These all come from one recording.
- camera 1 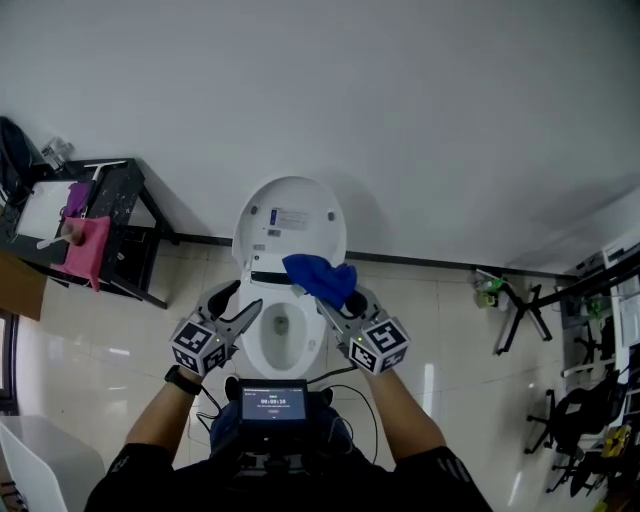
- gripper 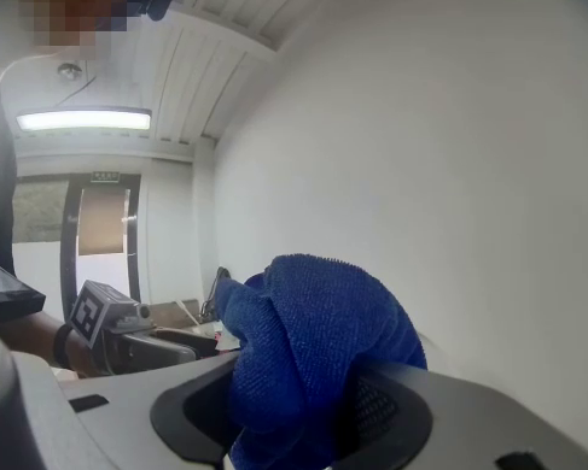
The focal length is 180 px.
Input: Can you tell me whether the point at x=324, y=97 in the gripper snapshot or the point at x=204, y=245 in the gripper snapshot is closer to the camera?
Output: point at x=324, y=97 in the gripper snapshot
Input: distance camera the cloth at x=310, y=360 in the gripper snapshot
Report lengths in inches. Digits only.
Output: 2.7
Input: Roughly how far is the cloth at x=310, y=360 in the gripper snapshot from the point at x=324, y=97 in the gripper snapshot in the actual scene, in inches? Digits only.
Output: 39.1
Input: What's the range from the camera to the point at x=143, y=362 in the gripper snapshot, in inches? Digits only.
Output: 4.9
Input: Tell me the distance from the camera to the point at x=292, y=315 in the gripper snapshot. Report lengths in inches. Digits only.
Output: 3.1
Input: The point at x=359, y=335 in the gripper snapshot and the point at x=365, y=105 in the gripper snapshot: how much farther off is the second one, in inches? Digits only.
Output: 20.5
